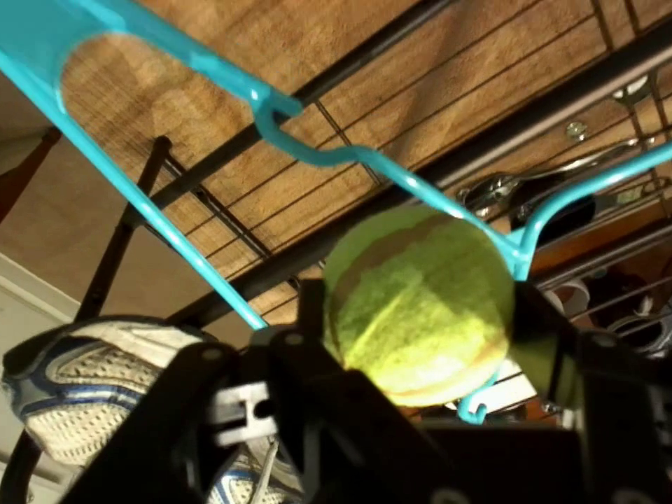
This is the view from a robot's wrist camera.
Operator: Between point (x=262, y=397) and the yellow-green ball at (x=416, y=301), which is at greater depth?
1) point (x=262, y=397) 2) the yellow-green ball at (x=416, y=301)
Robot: 2) the yellow-green ball at (x=416, y=301)
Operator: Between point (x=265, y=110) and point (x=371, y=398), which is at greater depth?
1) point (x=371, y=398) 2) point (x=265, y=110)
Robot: 2) point (x=265, y=110)
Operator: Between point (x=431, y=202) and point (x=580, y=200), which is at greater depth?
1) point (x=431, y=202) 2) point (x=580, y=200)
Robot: 2) point (x=580, y=200)
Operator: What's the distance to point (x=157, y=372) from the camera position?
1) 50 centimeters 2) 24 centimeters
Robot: 2) 24 centimeters
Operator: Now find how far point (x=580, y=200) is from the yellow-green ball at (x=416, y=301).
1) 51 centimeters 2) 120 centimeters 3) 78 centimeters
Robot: 1) 51 centimeters
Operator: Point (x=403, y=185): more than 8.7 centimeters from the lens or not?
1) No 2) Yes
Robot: 2) Yes
